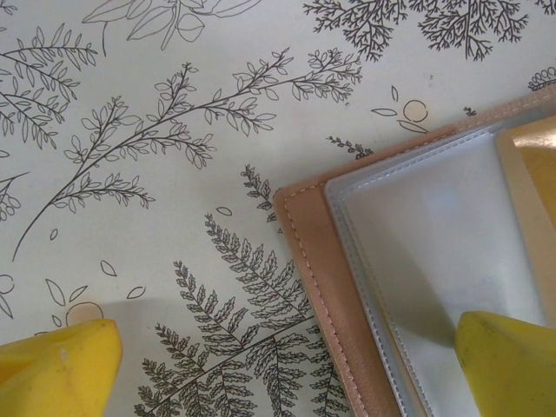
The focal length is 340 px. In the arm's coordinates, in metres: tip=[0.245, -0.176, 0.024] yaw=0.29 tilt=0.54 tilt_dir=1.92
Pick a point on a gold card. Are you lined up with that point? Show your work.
Gold card: pixel (532, 187)
Where the gripper would land: (288, 322)
Error right in the image ≈ 0.074 m
Error up in the image ≈ 0.039 m
Image right, in the arm's axes = (cos(yaw), sin(yaw)) = (cos(0.29), sin(0.29)) = (0.958, 0.286)
Image up, in the arm's axes = (-sin(yaw), cos(yaw)) = (-0.286, 0.958)
Move = error right × image right + error up × image up = 0.074 × (0.958, 0.286) + 0.039 × (-0.286, 0.958) = (0.060, 0.059) m
New position = tip + move = (0.245, -0.176) + (0.060, 0.059) = (0.305, -0.117) m
Distance to move = √(0.060² + 0.059²) = 0.084 m
Lined up (within 0.02 m)? 0.084 ≥ 0.02, so no
